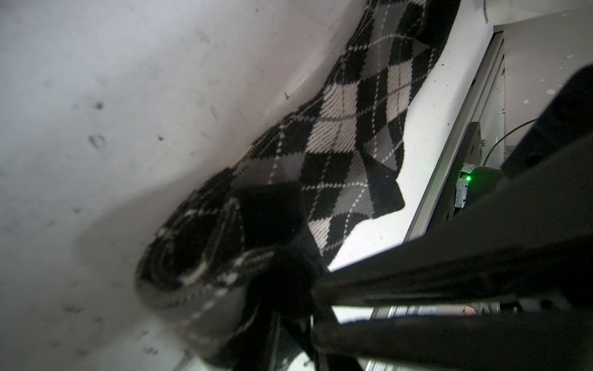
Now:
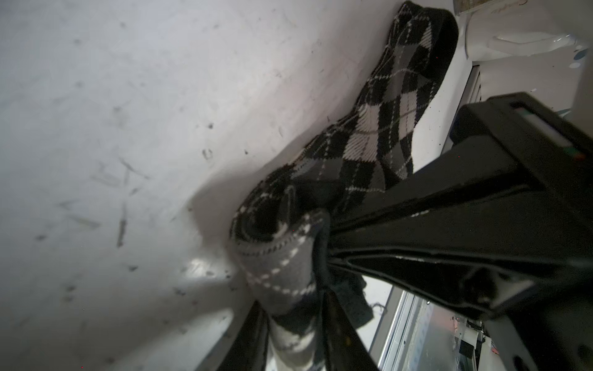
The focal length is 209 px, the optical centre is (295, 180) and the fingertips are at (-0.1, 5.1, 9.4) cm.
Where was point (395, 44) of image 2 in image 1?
[376, 3]
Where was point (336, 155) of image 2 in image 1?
[294, 150]
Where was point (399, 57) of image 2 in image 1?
[382, 20]
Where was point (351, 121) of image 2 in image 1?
[313, 108]
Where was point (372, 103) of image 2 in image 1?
[344, 81]
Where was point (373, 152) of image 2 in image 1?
[350, 140]
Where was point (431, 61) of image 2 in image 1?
[428, 22]
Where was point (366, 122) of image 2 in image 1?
[335, 106]
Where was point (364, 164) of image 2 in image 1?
[337, 155]
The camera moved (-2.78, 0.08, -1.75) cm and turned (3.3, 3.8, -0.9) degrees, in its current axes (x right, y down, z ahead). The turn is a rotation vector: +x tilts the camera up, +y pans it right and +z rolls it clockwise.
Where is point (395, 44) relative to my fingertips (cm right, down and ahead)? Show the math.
Match in image 1: (376, 3)
Lens distortion: small
Without the rotation = (376, 3) rotated by (-3.3, -3.8, 0.9) degrees = (360, 27)
Parallax in x = 360 - 395 = -35 px
Pixels from centre = 360 - 295 = 65 px
Depth = (focal length · move right - pixels from centre · move ahead) / parallax = (209 · (-2.78) - 65 · (-1.75)) / (-35) = (-581.02 - (-113.75)) / (-35) = -467.27 / (-35) = 13.4 cm
Right of the camera ≈ 6.4 cm
Down from the camera ≈ -8.3 cm
From the fingertips = (right, down, depth) - fingertips = (6.4, -8.3, 13.4) - (-0.1, 5.1, 9.4) = (6.5, -13.4, 4.0) cm
Would the fingertips close on that exact spot? no
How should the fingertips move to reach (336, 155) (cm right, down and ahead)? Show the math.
Match in image 1: (294, 150)
Lens distortion: small
Without the rotation = (294, 150) rotated by (-3.3, -3.8, 0.9) degrees = (281, 162)
Parallax in x = 281 - 336 = -55 px
Pixels from centre = 281 - 295 = -14 px
Depth = (focal length · move right - pixels from centre · move ahead) / parallax = (209 · (-2.78) - (-14) · (-1.75)) / (-55) = (-581.02 - 24.5) / (-55) = -605.52 / (-55) = 11.0 cm
Right of the camera = (x - centre x) · depth / focal length = (336 - 295) · 11.0 / 209 = 2.2 cm
Down from the camera = (y - centre y) · depth / focal length = (155 - 180) · 11.0 / 209 = -1.3 cm
From the fingertips = (right, down, depth) - fingertips = (2.2, -1.3, 11.0) - (-0.1, 5.1, 9.4) = (2.3, -6.4, 1.6) cm
Would the fingertips close on that exact spot? no
